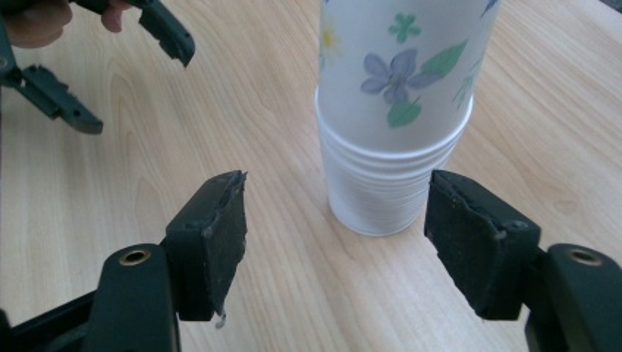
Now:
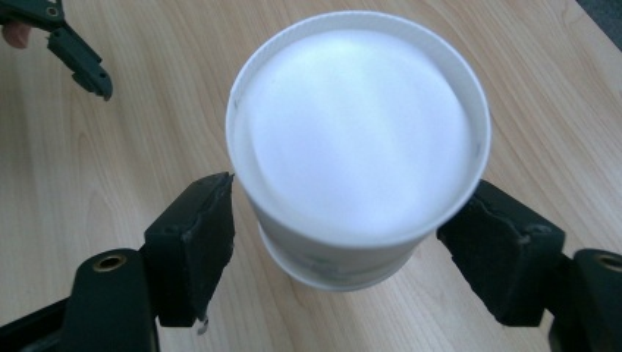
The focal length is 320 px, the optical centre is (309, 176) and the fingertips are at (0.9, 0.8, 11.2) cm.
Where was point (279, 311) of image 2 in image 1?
[330, 268]
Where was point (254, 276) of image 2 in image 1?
[301, 236]
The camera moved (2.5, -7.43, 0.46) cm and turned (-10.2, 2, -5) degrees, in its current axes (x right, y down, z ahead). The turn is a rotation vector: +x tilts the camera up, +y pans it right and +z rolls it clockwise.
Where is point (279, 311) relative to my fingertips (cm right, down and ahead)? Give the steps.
Match in image 1: (330, 268)
Lens distortion: small
Corrected for the turn = (330, 268) rotated by (10.2, -2, 5) degrees = (313, 210)
Disparity in y = 210 - 311 = -101 px
Pixels from centre = 210 - 176 = 34 px
Depth = (focal length * move down - pixels from centre * move ahead) / disparity = (320 * (-7.43) - 34 * 0.46) / (-101) = (-2377.6 - 15.64) / (-101) = -2393.24 / (-101) = 23.7 cm
Right of the camera = (x - centre x) * depth / focal length = (279 - 309) * 23.7 / 320 = -2.2 cm
Down from the camera = (y - centre y) * depth / focal length = (311 - 176) * 23.7 / 320 = 10.0 cm
Offset = (right, down, depth) - fingertips = (-2.2, 10.0, 23.7) - (0.9, 0.8, 11.2) = (-3.1, 9.2, 12.5) cm
Is that point where the fingertips would close? no
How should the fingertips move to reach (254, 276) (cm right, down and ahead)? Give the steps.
Match in image 1: (301, 236)
Lens distortion: small
Corrected for the turn = (301, 236) rotated by (10.2, -2, 5) degrees = (287, 177)
Disparity in y = 177 - 276 = -99 px
Pixels from centre = 177 - 176 = 1 px
Depth = (focal length * move down - pixels from centre * move ahead) / disparity = (320 * (-7.43) - 1 * 0.46) / (-99) = (-2377.6 - 0.46) / (-99) = -2378.06 / (-99) = 24.0 cm
Right of the camera = (x - centre x) * depth / focal length = (254 - 309) * 24.0 / 320 = -4.1 cm
Down from the camera = (y - centre y) * depth / focal length = (276 - 176) * 24.0 / 320 = 7.5 cm
Offset = (right, down, depth) - fingertips = (-4.1, 7.5, 24.0) - (0.9, 0.8, 11.2) = (-5.0, 6.7, 12.8) cm
Is that point where the fingertips would close? no
